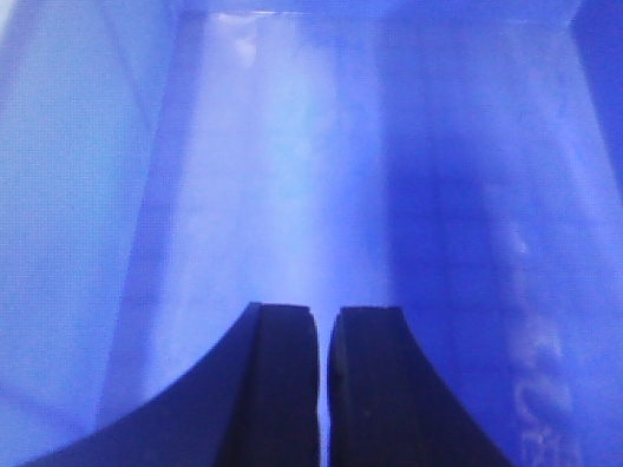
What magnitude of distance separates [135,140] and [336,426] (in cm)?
30.0

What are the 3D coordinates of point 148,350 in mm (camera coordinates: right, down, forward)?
(-90, 64, 322)

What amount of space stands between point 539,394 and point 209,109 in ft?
0.90

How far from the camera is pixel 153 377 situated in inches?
12.42

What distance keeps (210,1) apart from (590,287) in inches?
13.06

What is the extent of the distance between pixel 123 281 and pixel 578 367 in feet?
0.86

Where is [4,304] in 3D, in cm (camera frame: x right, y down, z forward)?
(-11.3, 2.6, 21.6)

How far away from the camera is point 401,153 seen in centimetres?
39.2

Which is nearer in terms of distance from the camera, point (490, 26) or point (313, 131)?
point (313, 131)

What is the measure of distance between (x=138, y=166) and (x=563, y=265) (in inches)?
10.50

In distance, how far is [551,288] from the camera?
349 mm

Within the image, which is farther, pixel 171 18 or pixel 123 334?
pixel 171 18

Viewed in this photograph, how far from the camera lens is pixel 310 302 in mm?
339

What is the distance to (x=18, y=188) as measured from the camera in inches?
8.70

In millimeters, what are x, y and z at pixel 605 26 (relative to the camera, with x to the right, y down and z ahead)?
(202, -143, 398)

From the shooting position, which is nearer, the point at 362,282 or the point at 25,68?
the point at 25,68

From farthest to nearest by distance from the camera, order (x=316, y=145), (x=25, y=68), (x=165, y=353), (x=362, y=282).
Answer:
(x=316, y=145) > (x=362, y=282) > (x=165, y=353) > (x=25, y=68)

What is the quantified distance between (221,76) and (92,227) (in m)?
0.17

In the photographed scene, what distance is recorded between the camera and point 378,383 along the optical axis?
87 millimetres

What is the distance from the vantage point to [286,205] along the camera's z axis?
1.212ft

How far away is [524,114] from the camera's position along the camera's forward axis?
0.41m

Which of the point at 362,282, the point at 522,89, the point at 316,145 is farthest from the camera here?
the point at 522,89

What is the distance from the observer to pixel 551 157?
1.293 ft
